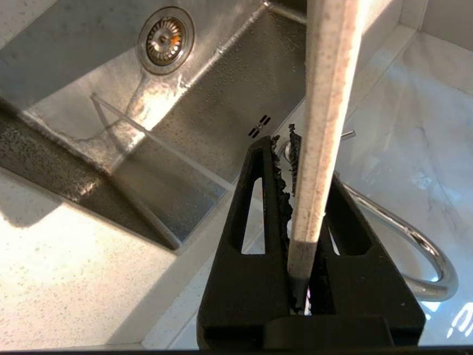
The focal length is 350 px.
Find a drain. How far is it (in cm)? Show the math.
Location: (165, 40)
Edge pixels: (161, 74), (170, 7)
Size in pixels = √((170 − 161)² + (74 − 7)²) = 68 px
Physical size ≈ 10.9 cm
Depth = focal length × physical size / size in pixels = 350 × 10.9 / 68 = 56.1 cm
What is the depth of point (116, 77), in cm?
54.1
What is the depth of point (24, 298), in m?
0.333
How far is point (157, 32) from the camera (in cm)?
55.7
